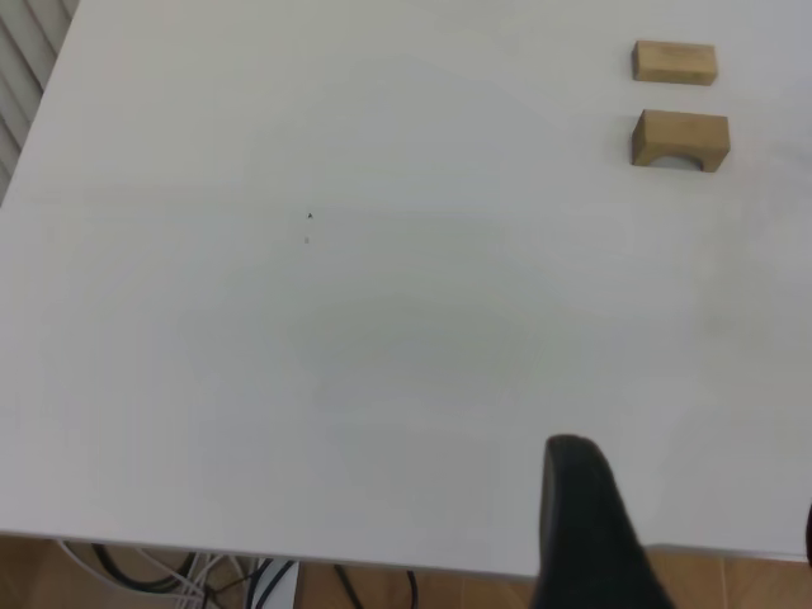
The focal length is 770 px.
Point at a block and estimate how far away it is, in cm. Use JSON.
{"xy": [664, 133], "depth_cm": 55.1}
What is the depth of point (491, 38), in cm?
63.0
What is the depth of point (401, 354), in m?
0.504
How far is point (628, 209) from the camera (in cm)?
55.8
